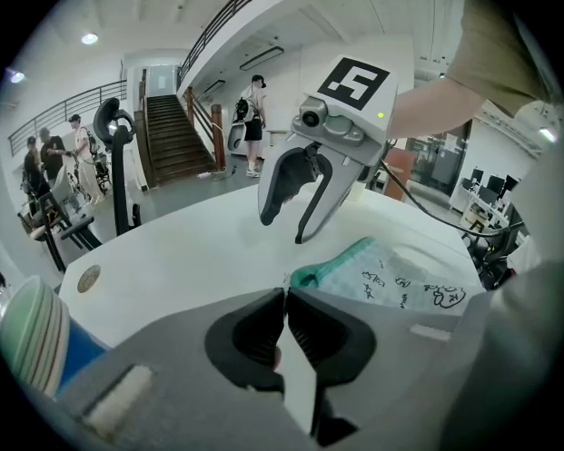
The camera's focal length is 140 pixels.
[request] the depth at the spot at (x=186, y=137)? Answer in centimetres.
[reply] 256.4 centimetres
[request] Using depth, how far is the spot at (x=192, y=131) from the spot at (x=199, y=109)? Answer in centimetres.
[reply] 59.7 centimetres
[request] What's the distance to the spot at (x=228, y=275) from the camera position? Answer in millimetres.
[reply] 152 millimetres
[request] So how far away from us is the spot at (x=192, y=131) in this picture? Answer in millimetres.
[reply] 2740 millimetres
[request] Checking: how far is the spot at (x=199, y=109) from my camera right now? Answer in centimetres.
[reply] 237.6 centimetres
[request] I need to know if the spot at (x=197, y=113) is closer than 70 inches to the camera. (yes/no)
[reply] no
